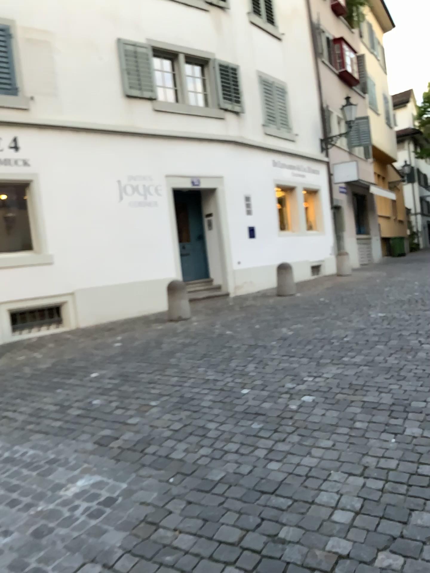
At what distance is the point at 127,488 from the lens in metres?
2.66

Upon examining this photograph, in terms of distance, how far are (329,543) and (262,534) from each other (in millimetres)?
291

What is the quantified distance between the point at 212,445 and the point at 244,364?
1.75 metres

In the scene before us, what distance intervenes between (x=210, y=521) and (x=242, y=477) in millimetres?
409

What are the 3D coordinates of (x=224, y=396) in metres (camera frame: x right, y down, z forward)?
(0.08, 0.94, 3.94)

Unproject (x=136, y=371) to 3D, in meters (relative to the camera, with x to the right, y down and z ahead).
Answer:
(-0.79, 0.93, 4.91)

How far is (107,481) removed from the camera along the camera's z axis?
9.09ft

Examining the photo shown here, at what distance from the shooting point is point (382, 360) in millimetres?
4426

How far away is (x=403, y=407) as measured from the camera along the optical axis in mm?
3338

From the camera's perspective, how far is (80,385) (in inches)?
183

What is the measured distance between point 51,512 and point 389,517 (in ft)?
5.49

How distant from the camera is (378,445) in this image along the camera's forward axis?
283 cm

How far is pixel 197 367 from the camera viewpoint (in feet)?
15.9

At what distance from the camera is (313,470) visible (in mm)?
2631

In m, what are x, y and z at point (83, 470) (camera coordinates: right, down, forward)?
(-0.80, 1.15, 2.94)

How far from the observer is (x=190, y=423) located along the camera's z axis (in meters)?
3.46
